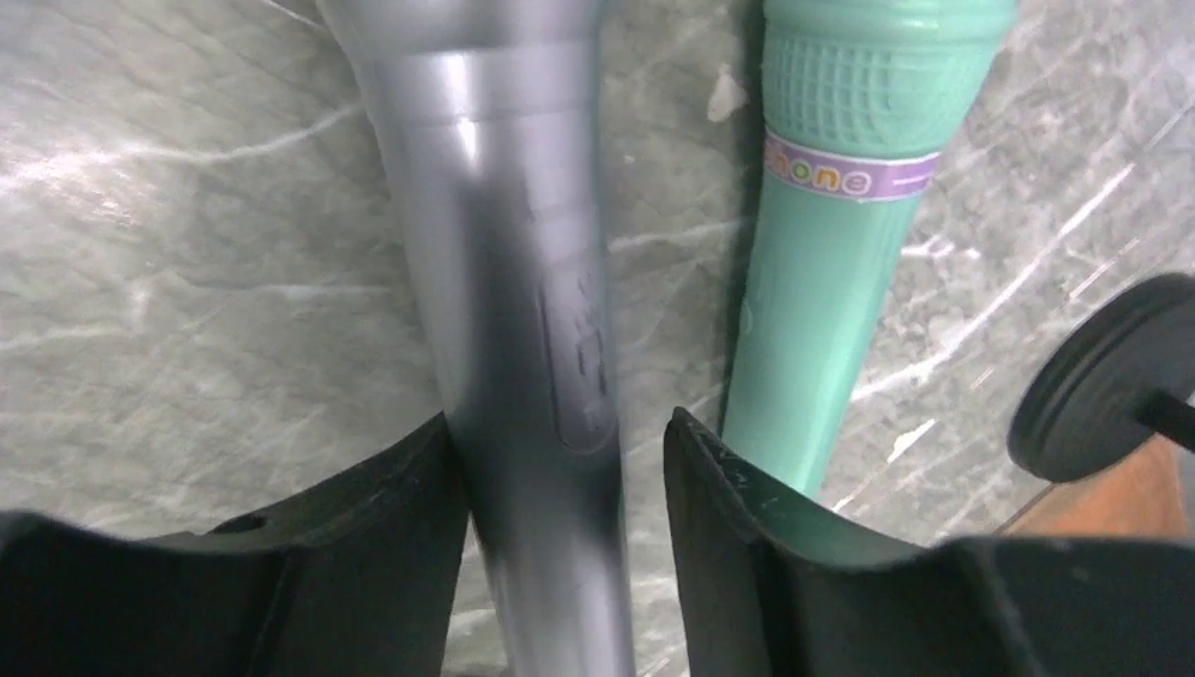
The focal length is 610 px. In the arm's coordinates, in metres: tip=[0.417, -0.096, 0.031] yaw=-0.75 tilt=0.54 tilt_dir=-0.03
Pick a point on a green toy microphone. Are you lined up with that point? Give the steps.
Green toy microphone: at (832, 284)
Spot straight below the gripper: (571, 413)
Offset right in the picture ≈ 0.058 m
Offset up in the picture ≈ 0.031 m
Picture right, in the arm's axes = (cos(yaw), sin(yaw)) = (cos(-0.75), sin(-0.75)) = (0.732, -0.682)
Picture up, in the arm's axes = (-sin(yaw), cos(yaw)) = (0.682, 0.732)
Move = offset right · picture right + offset up · picture up = 0.058 · (0.732, -0.682) + 0.031 · (0.682, 0.732) = (0.064, -0.017) m
Target = tip + move = (0.417, -0.096) + (0.064, -0.017) = (0.481, -0.113) m
Length of the move = √(0.064² + (-0.017)²) = 0.066 m
Lined up (within 0.02 m)? 0.066 ≥ 0.02, so no
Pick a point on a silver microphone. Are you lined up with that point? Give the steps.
Silver microphone: at (493, 212)
Spot straight below the gripper: (571, 413)
Offset right in the picture ≈ -0.021 m
Offset up in the picture ≈ 0.060 m
Picture right, in the arm's axes = (cos(yaw), sin(yaw)) = (cos(-0.75), sin(-0.75)) = (0.732, -0.682)
Picture up, in the arm's axes = (-sin(yaw), cos(yaw)) = (0.682, 0.732)
Move = offset right · picture right + offset up · picture up = -0.021 · (0.732, -0.682) + 0.060 · (0.682, 0.732) = (0.026, 0.058) m
Target = tip + move = (0.417, -0.096) + (0.026, 0.058) = (0.443, -0.038) m
Length of the move = √(0.026² + 0.058²) = 0.064 m
Lined up (within 0.02 m)? 0.064 ≥ 0.02, so no
